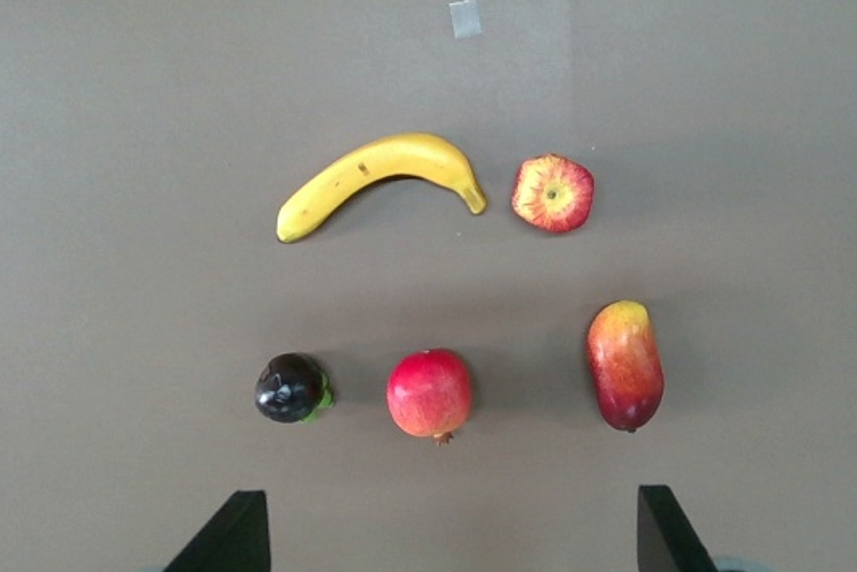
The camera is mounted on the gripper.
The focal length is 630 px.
To drag a cursor across this photo from the banana to the apple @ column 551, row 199, which way would you move the mouse, right or left?
=> right
Tracing a straight line with your finger from the banana toward the apple, do you move right or left?
=> right
